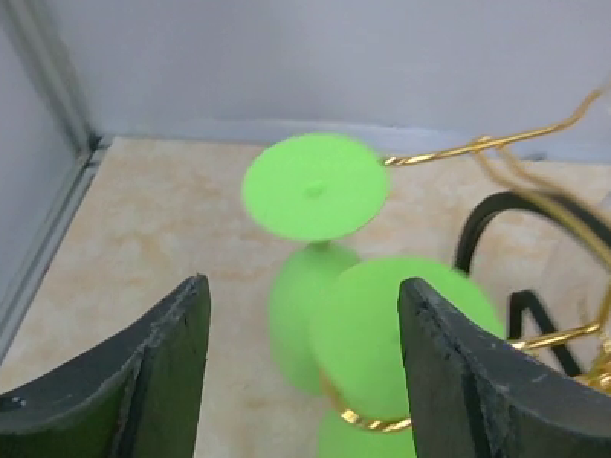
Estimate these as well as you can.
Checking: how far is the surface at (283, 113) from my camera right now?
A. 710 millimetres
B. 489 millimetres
A.
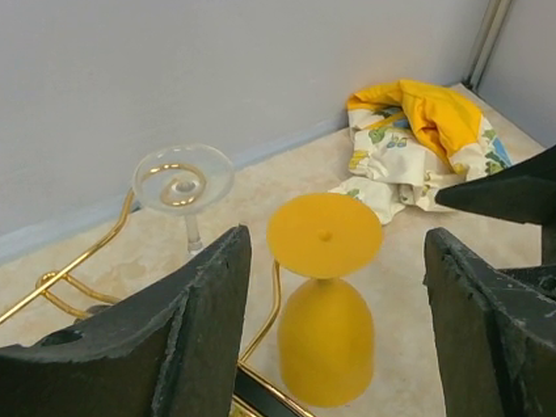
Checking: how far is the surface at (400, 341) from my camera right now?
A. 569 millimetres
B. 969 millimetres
A.
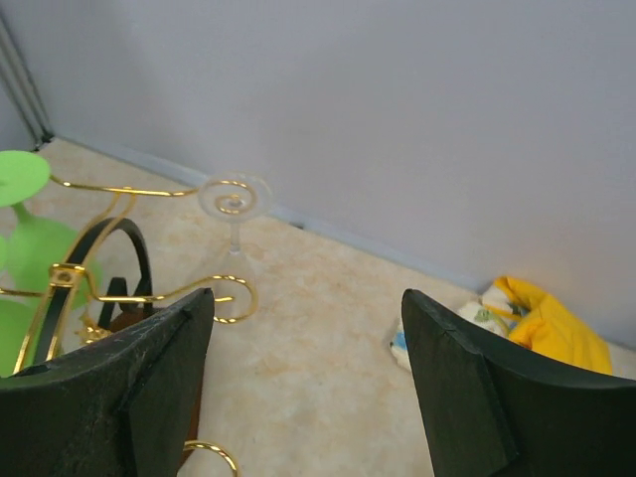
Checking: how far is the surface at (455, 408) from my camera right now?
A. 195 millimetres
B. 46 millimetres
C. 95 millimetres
C.
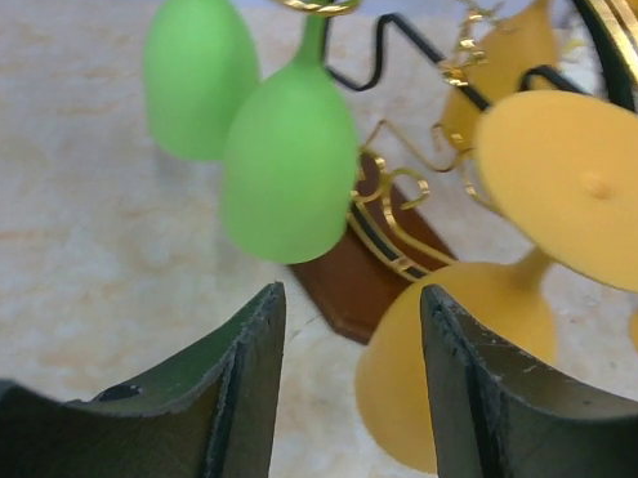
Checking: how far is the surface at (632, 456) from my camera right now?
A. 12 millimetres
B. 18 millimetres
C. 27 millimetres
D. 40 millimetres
D.
